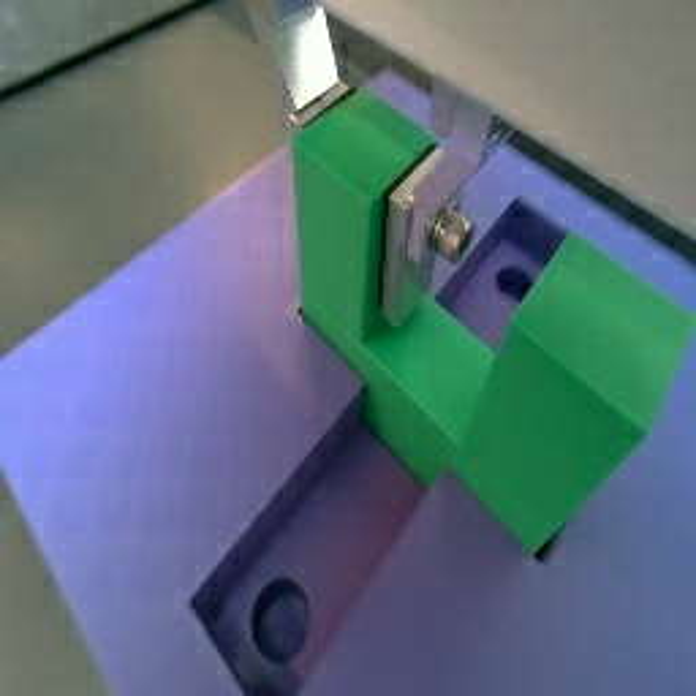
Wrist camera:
**Question:** depth from camera for the spot at x=311, y=335
**Answer:** The camera is 6.2 inches from the spot at x=311, y=335.

**Question:** delta depth the spot at x=362, y=441 vs the spot at x=490, y=77?
**Answer:** The spot at x=362, y=441 is farther by 3.7 inches.

**Question:** What's the distance to the spot at x=528, y=349 from the camera position?
**Answer:** About 3.6 inches.

**Question:** Distance of the spot at x=504, y=656 from the lens?
**Answer:** About 4.5 inches.

**Question:** What is the direct line distance between the spot at x=322, y=360 and the spot at x=662, y=145?
**Answer:** Just about 4.4 inches.

**Question:** How much distance lies between the spot at x=311, y=335 and the spot at x=504, y=656, point to point?
**Answer:** Roughly 3.8 inches.

**Question:** Distance of the spot at x=322, y=360 from the lens?
**Answer:** 6.1 inches from the camera.

